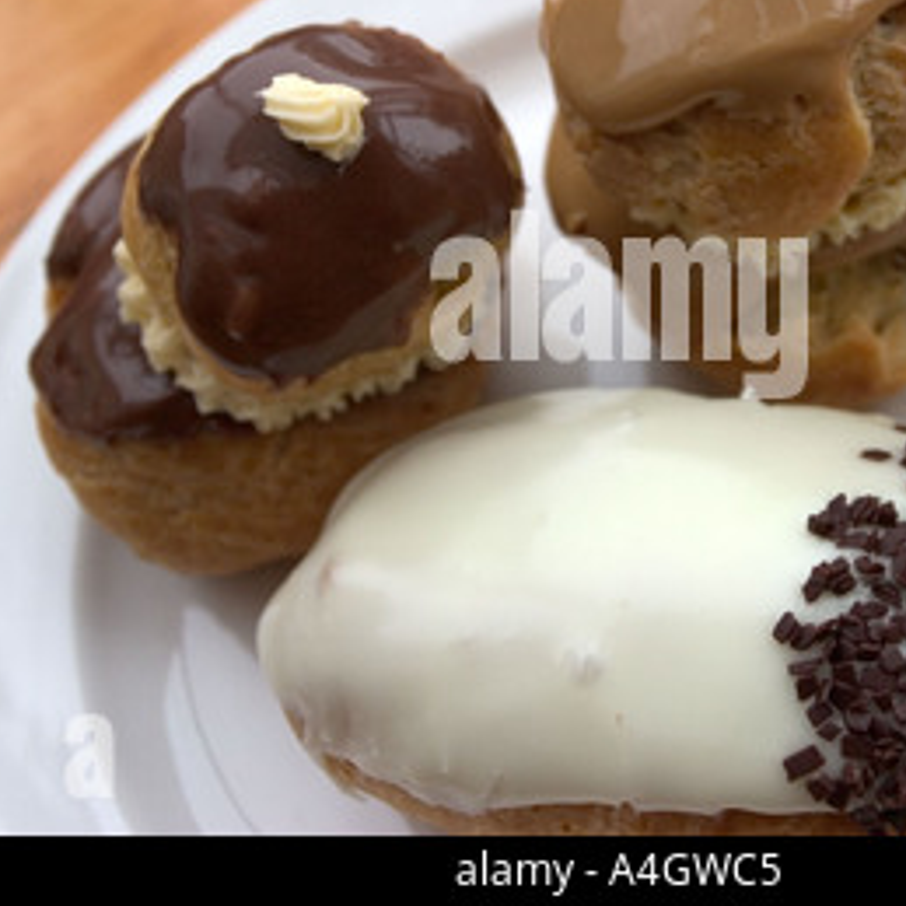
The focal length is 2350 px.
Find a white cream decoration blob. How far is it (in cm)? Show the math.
Position in the image: (316, 113)
Opposite edges: (264, 89), (362, 141)
Size in the image = √((362 − 264)² + (141 − 89)²) = 111 px
Actual size ≈ 1.3 cm
Depth = focal length × actual size ÷ size in the image = 2350 × 1.3 ÷ 111 = 27.5 cm
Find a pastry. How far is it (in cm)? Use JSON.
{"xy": [715, 627], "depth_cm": 27.8}
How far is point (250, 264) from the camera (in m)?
0.286
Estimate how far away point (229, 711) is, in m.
0.328
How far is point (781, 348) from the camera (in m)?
0.316
